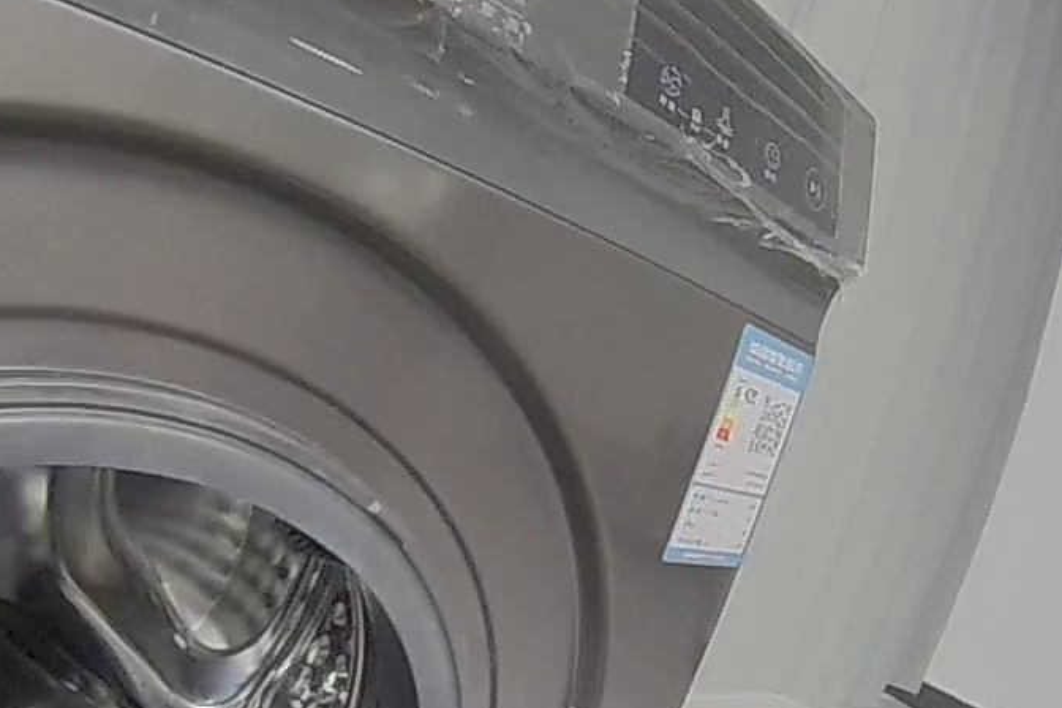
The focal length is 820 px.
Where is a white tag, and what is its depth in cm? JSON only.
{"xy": [746, 436], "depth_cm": 36.5}
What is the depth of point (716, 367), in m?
0.34
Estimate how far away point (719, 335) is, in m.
0.33
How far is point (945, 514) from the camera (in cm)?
197.6
